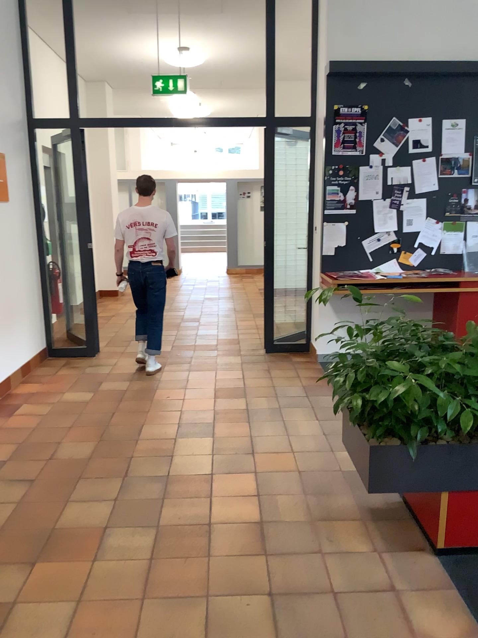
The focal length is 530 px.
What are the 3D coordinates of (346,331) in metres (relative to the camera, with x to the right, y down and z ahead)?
(0.54, 0.10, 2.65)

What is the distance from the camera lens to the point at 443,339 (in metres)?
2.57

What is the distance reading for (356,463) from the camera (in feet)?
7.97

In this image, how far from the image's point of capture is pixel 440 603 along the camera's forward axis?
204cm

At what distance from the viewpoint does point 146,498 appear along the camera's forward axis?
280 centimetres

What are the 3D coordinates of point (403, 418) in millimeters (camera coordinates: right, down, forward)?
(700, 451, 2246)

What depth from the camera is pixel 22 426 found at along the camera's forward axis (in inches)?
147

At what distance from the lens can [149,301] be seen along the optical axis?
4828 mm

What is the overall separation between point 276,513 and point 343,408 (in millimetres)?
709

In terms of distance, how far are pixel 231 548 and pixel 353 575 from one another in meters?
0.54

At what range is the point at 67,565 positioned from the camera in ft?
7.47

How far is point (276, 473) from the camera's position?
3037mm

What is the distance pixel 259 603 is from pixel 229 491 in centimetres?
83

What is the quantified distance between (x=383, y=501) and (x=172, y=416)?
1705 mm

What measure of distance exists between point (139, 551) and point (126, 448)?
1.06 metres

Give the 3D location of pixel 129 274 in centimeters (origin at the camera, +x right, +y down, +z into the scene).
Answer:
(-99, -34, 484)

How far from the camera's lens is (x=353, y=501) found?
2736mm

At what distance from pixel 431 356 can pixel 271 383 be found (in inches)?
92.2
